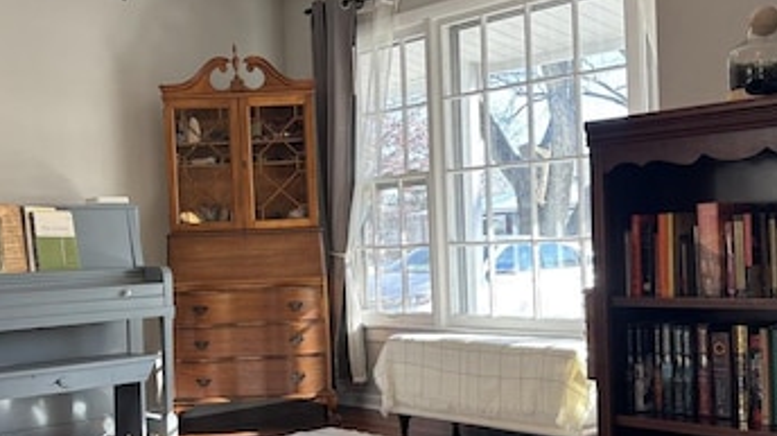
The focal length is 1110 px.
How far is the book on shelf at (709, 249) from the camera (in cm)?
302.5
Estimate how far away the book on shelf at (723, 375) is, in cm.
302.3
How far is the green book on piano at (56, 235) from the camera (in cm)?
545.3
